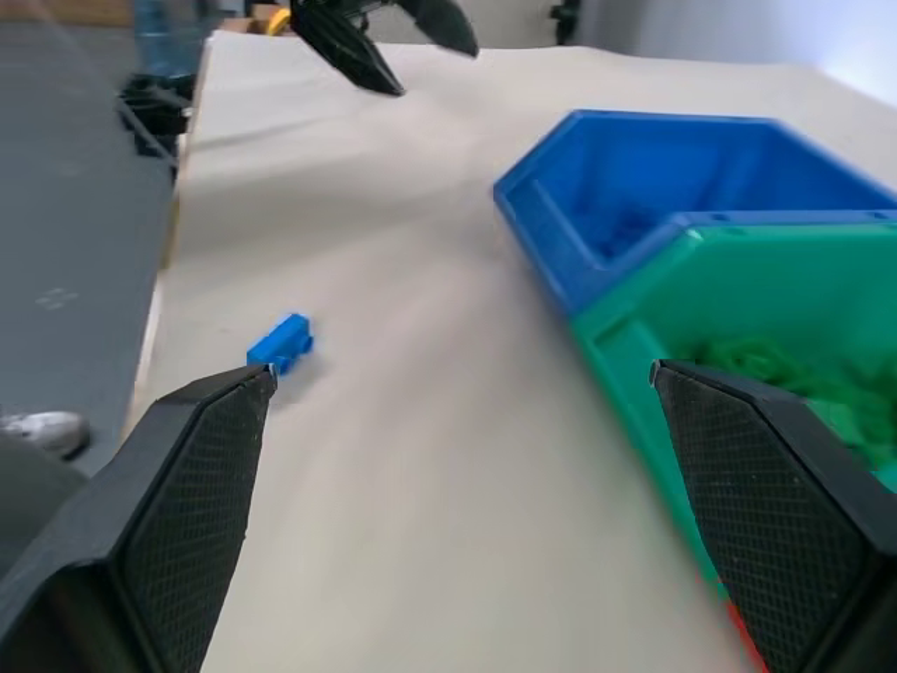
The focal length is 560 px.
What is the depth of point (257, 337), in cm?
25.9
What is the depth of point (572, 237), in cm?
26.3
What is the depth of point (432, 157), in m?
0.420
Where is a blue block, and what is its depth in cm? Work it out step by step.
Pixel: (279, 344)
Edges: (269, 331), (296, 362)
Size in the image = sqrt((296 - 269)**2 + (362 - 331)**2) = 41 px
Actual size ~ 1.8 cm
Depth = focal length * actual size / size in the image = 560 * 1.8 / 41 = 24.6 cm
